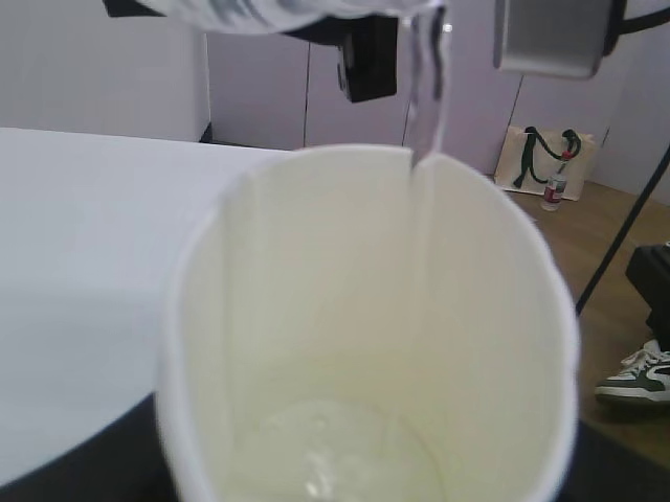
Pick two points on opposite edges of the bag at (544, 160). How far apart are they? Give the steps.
True span ≈ 37.1 cm
Opposite edges: (500, 154), (590, 168)
Span in pixels = √((590 − 500)² + (168 − 154)²) = 91 px
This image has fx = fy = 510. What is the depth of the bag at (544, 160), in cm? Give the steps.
Depth = focal length × true span / span in pixels = 510 × 37.1 / 91 = 207.9 cm
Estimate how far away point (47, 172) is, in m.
0.401
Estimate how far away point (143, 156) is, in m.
0.443
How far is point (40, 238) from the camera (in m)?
0.326
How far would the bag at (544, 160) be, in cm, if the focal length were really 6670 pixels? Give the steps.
Depth = focal length × true span / span in pixels = 6670 × 37.1 / 91 = 2719.3 cm
